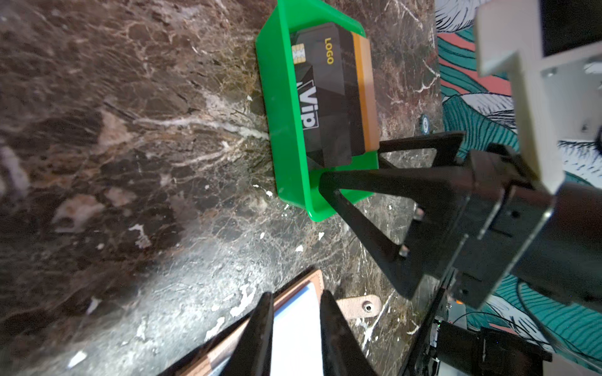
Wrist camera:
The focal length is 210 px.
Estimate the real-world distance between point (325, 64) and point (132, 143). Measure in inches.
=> 4.8 inches.
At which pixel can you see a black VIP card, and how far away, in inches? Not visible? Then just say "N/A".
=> (325, 97), 5.7 inches
